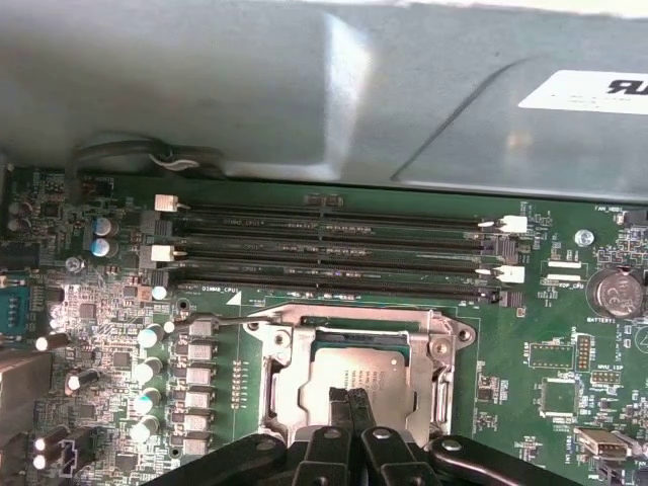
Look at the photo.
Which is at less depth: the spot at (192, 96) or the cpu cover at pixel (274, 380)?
the spot at (192, 96)

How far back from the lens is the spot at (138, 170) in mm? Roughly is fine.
174 millimetres

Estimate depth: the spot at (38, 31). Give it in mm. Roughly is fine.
73 millimetres

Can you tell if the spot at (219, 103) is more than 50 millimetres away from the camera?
yep

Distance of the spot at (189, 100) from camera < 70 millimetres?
nope

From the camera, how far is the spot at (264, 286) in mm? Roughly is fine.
178 millimetres

